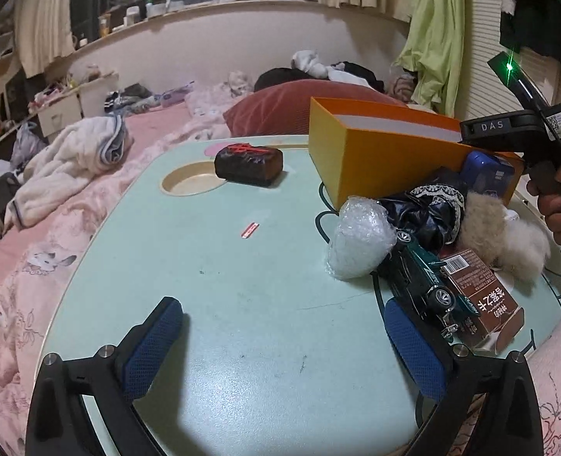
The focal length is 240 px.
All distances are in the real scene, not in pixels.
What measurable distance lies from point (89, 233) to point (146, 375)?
380mm

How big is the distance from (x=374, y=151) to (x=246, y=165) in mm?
111

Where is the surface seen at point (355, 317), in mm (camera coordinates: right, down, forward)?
(38, 46, 112)

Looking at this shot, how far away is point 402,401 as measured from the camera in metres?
0.074

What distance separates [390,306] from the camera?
0.326 ft

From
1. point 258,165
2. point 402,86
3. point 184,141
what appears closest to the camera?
point 258,165

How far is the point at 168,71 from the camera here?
3.551 feet

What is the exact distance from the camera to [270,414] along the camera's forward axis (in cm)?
7.5

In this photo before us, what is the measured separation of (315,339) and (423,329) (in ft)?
0.165

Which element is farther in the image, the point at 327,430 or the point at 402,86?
the point at 402,86

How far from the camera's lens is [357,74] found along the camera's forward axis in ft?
3.219

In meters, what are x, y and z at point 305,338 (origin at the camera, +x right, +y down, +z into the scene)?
(0.012, 0.052, 0.104)

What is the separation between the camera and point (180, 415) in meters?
0.071

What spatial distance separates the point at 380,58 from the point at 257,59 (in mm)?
743

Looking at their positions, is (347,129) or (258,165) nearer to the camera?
(347,129)

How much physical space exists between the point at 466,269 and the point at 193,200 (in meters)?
0.210

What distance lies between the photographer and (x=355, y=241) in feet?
0.374

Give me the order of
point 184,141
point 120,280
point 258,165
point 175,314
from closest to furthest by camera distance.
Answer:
point 175,314, point 120,280, point 258,165, point 184,141

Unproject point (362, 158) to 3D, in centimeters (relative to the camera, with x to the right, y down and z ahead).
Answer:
(5.5, -4.7, 14.9)

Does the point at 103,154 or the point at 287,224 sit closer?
the point at 287,224

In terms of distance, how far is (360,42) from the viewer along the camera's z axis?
1.026 metres

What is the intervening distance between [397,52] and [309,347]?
1.641 metres

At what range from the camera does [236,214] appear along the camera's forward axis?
18.0cm
